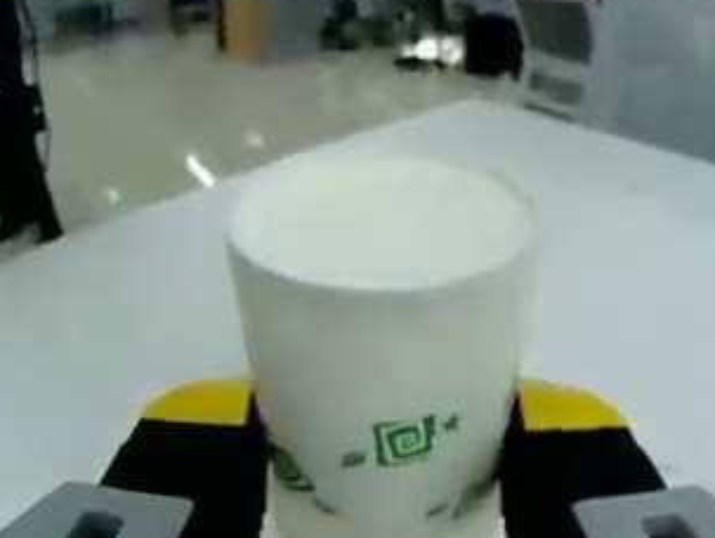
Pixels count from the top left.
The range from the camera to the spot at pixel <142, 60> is 5.066 metres.
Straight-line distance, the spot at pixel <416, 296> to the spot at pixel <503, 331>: 0.019 metres.
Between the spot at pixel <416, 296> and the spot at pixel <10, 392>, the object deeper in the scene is the spot at pixel <10, 392>.
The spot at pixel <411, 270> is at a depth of 0.066 metres.
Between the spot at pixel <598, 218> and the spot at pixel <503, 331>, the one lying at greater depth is the spot at pixel <598, 218>.
